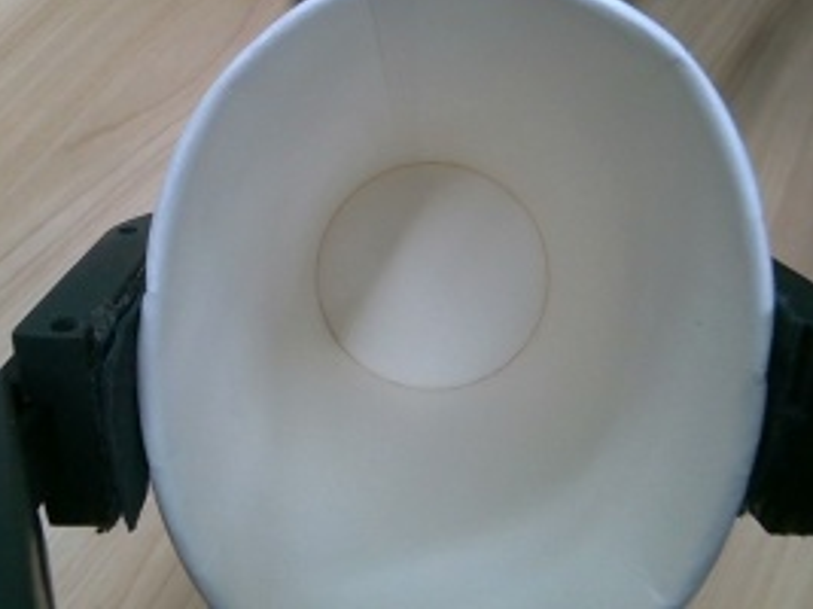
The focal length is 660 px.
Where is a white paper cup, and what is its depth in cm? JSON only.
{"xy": [458, 306], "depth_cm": 12.4}
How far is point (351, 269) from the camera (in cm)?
12.7
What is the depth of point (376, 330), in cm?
12.7
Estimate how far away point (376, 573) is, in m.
0.080
